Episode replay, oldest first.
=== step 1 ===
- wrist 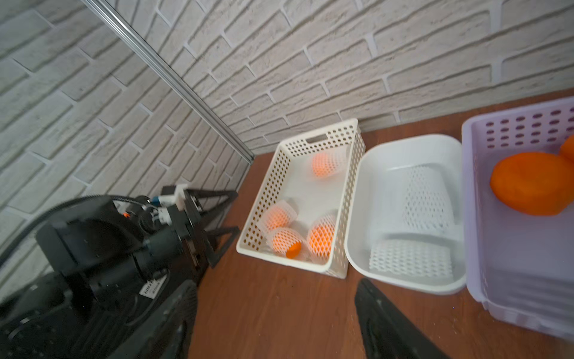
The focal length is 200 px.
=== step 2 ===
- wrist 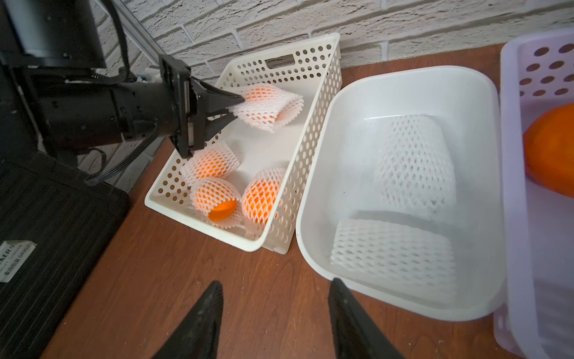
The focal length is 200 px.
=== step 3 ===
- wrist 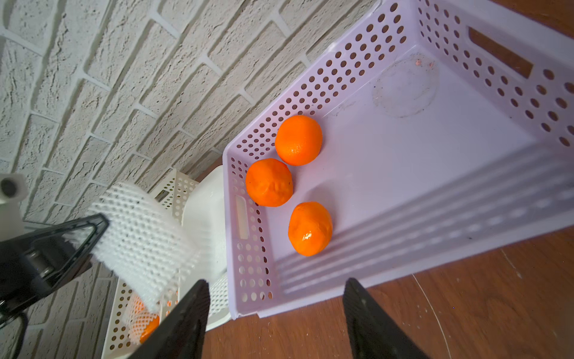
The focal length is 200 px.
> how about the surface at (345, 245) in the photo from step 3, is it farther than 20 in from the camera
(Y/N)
N
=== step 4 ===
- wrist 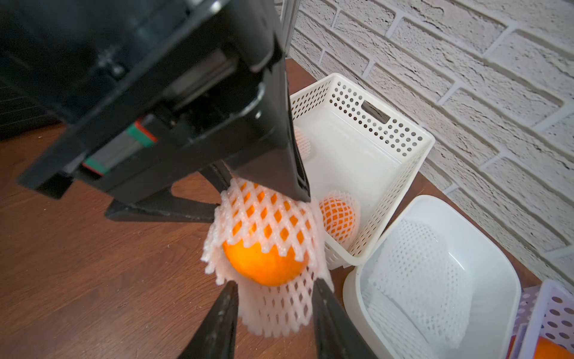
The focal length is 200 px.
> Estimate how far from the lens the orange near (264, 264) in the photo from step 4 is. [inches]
~3.8 in
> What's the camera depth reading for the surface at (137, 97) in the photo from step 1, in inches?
~25.3 in
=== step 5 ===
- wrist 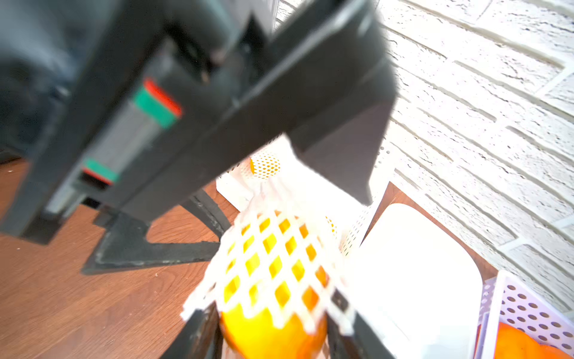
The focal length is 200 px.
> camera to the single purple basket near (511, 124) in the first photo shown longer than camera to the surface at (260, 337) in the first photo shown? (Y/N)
N
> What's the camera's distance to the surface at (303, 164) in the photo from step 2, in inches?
~10.3 in
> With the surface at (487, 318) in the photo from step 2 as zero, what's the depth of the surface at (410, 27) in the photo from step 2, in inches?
~6.4 in
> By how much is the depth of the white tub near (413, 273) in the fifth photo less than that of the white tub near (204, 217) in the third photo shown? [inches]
4.0 in
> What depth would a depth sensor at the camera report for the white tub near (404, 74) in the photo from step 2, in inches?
~9.9 in
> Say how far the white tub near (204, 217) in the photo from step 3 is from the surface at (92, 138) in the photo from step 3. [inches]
~12.2 in
